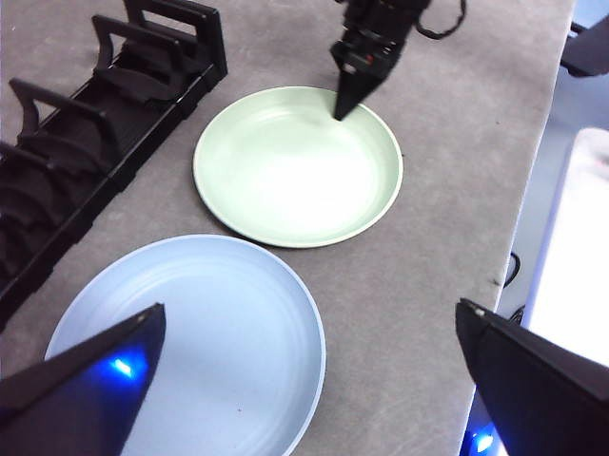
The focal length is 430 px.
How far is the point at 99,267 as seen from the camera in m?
0.38

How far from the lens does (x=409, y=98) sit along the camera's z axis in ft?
1.66

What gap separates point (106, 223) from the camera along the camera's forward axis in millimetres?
401

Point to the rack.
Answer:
[86, 123]

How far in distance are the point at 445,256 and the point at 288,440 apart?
0.21 m

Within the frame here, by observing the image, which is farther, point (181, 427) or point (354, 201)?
point (354, 201)

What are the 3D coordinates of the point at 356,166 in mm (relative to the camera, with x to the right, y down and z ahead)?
(46, -64, 444)

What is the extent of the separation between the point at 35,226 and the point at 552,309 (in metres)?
0.45

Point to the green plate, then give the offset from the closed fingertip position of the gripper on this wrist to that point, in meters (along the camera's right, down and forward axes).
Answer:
[294, 171], offset (-0.018, -0.085, 0.305)

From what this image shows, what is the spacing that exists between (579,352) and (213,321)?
29.7 centimetres

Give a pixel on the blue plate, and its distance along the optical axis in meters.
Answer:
(191, 351), 0.335 meters

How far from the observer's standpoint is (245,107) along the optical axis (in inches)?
18.21

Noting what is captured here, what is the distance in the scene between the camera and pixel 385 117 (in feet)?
1.60

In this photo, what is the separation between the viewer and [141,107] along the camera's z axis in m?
0.47

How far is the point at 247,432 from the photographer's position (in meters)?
0.30

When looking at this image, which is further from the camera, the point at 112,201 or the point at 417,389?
the point at 112,201

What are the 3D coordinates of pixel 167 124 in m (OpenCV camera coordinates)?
(-0.151, -0.109, 0.456)

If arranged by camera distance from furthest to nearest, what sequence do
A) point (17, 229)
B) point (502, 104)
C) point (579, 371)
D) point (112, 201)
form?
point (502, 104), point (112, 201), point (17, 229), point (579, 371)

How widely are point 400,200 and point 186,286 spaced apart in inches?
8.46

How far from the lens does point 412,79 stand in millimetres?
523
